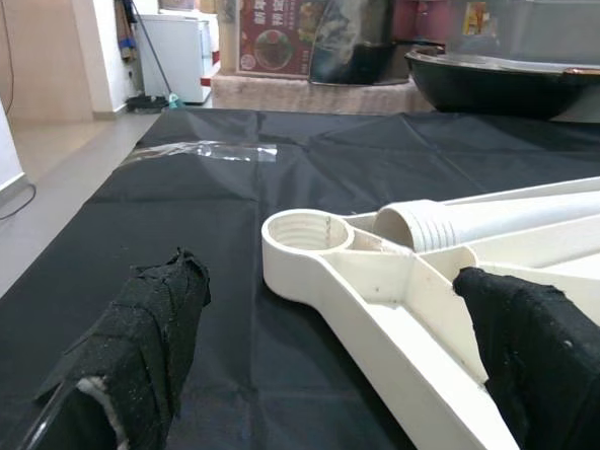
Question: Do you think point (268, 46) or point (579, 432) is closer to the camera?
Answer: point (579, 432)

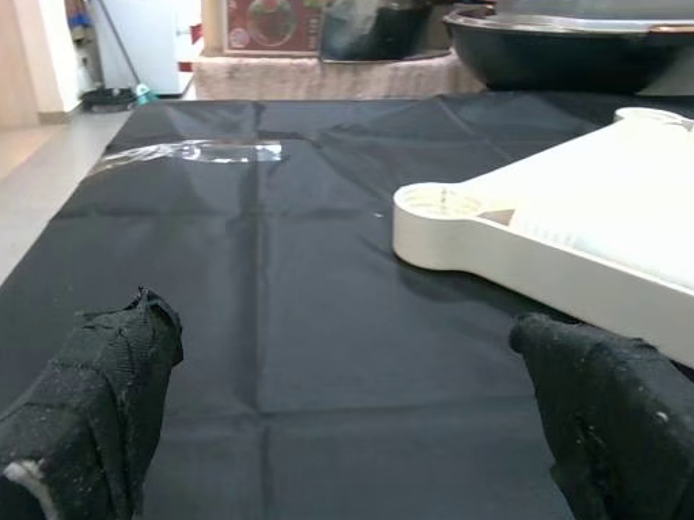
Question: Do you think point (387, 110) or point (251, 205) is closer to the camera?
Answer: point (251, 205)

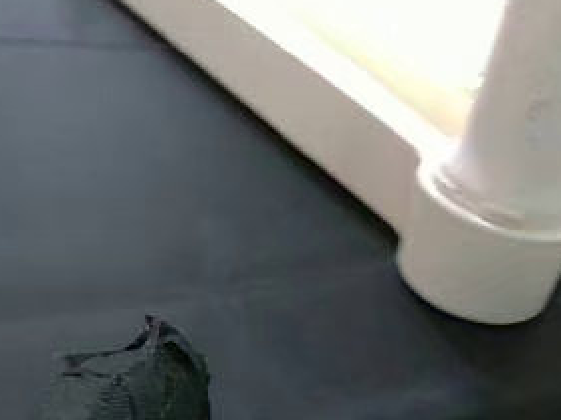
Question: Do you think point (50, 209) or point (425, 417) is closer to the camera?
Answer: point (425, 417)

